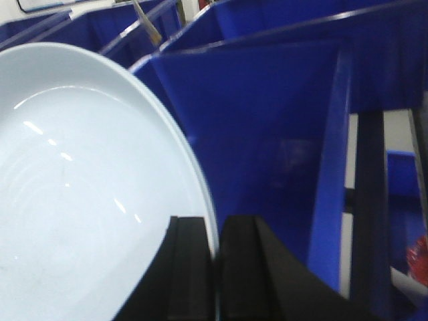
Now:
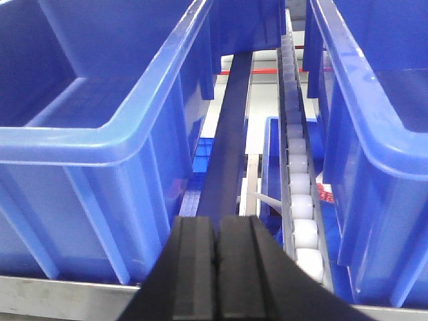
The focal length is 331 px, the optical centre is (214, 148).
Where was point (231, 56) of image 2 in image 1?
[356, 114]
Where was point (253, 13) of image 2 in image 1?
[390, 72]
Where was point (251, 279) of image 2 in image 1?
on the gripper
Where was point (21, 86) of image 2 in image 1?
hidden
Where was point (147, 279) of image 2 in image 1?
on the gripper
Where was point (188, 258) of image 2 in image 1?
on the gripper
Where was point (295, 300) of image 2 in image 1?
on the gripper
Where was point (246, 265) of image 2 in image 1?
on the gripper
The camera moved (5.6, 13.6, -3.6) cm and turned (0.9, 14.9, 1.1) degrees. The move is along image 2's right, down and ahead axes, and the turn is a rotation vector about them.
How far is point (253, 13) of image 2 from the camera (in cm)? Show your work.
Same point in image 1: (390, 72)
Lens distortion: small
Corrected for the turn = (390, 72) rotated by (-0.9, -14.9, -1.1) degrees = (289, 82)
Parallax in y = 82 - 13 = 69 px
Pixels from centre = 82 - 148 = -66 px
Depth = (focal length · move down - pixels from centre · move ahead) / parallax = (331 · 13.6 - (-66) · (-3.6)) / 69 = (4501.6 - 237.6) / 69 = 4264 / 69 = 61.8 cm
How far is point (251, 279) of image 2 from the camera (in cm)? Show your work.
Same point in image 1: it moves with the camera, so can't triangulate
Estimated depth ≈ 8.3 cm
